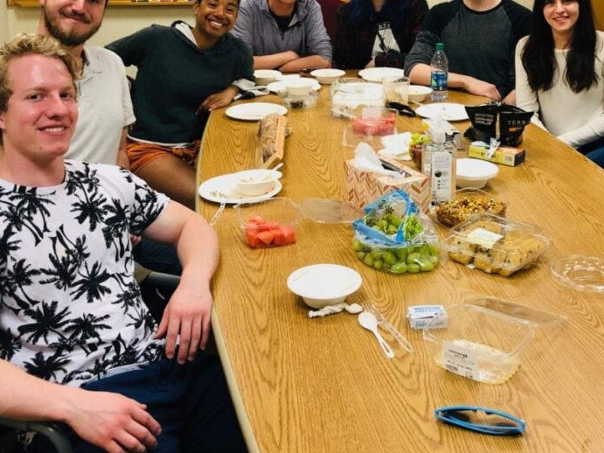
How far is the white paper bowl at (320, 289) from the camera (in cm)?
147.4
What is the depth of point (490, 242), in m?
1.614
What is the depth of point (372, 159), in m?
1.871
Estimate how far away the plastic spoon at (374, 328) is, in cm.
136.1
